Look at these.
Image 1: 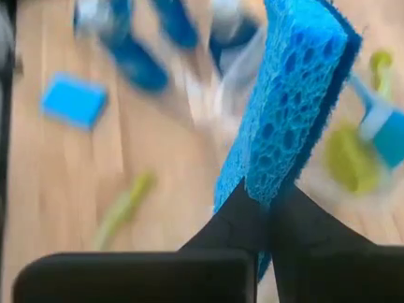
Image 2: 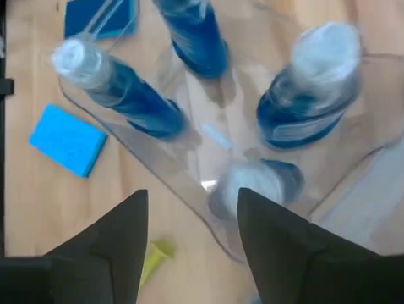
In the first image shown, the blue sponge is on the left.
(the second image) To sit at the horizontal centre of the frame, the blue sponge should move right.
